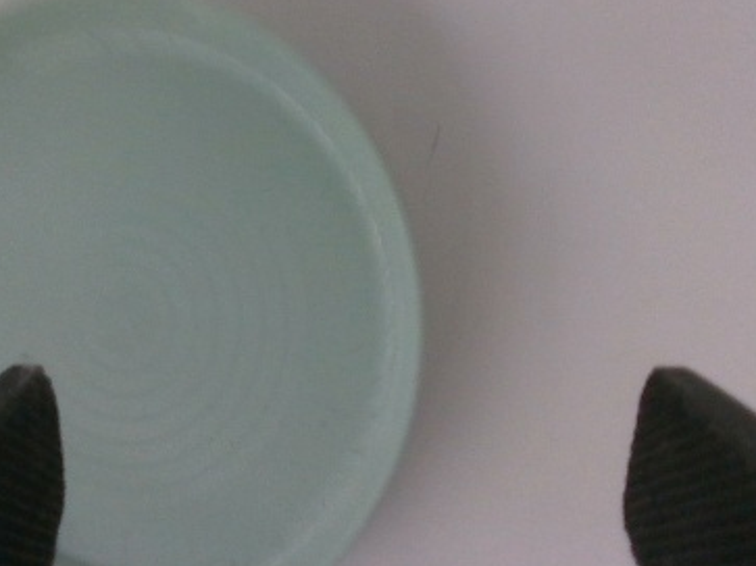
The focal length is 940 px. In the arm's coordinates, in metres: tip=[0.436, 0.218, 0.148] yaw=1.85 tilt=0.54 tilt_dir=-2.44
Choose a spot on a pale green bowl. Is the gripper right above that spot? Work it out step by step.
Pale green bowl: pixel (121, 215)
Going straight down, the gripper lands at: (440, 389)
Error right in the image ≈ -0.089 m
Error up in the image ≈ 0.048 m
Image right, in the arm's axes = (cos(yaw), sin(yaw)) = (cos(1.85), sin(1.85)) = (-0.276, 0.961)
Image up, in the arm's axes = (-sin(yaw), cos(yaw)) = (-0.961, -0.276)
Move = error right × image right + error up × image up = -0.089 × (-0.276, 0.961) + 0.048 × (-0.961, -0.276) = (-0.022, -0.099) m
New position = tip + move = (0.436, 0.218) + (-0.022, -0.099) = (0.414, 0.119) m
Distance to move = √((-0.022)² + (-0.099)²) = 0.101 m
Lined up (within 0.02 m)? 0.101 ≥ 0.02, so no
